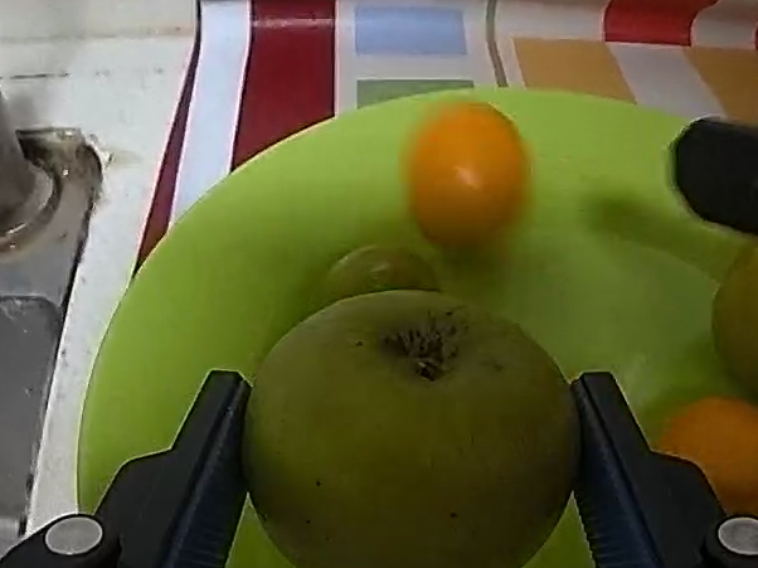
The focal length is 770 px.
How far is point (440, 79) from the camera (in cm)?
27.1
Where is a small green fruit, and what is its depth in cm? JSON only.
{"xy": [414, 436], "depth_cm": 9.3}
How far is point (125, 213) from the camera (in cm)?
22.3
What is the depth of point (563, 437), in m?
0.100
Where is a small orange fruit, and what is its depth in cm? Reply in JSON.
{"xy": [749, 459], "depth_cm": 13.8}
